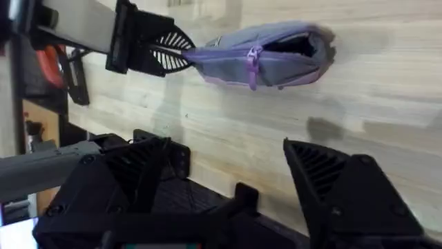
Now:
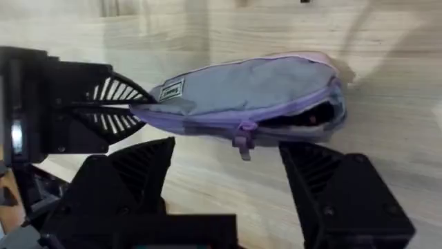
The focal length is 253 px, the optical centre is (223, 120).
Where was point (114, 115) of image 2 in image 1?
[171, 56]
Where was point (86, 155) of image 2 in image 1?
[134, 117]
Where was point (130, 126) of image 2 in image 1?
[180, 66]
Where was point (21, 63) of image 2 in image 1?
[126, 9]
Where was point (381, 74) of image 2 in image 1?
[350, 34]
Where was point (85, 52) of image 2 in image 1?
hidden
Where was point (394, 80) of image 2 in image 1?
[359, 37]
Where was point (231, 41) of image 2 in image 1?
[254, 18]
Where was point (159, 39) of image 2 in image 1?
[206, 20]
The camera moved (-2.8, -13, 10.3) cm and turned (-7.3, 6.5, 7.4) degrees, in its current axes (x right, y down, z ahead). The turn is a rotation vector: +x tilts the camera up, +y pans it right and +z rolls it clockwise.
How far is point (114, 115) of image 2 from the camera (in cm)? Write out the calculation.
Same point in image 1: (171, 56)
Lens distortion: small
Without the rotation = (171, 56) rotated by (7.3, -6.5, -7.4) degrees = (127, 27)
Disparity in y = 27 - 115 = -88 px
Pixels from centre = 27 - 120 = -93 px
Depth = (focal length · move down - pixels from centre · move ahead) / disparity = (253 · (-13) - (-93) · 10.3) / (-88) = (-3289 - (-957.9)) / (-88) = -2331.1 / (-88) = 26.5 cm
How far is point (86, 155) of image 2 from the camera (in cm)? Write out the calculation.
Same point in image 1: (134, 117)
Lens distortion: small
Without the rotation = (134, 117) rotated by (7.3, -6.5, -7.4) degrees = (98, 98)
Disparity in y = 98 - 155 = -57 px
Pixels from centre = 98 - 120 = -22 px
Depth = (focal length · move down - pixels from centre · move ahead) / disparity = (253 · (-13) - (-22) · 10.3) / (-57) = (-3289 - (-226.6)) / (-57) = -3062.4 / (-57) = 53.7 cm
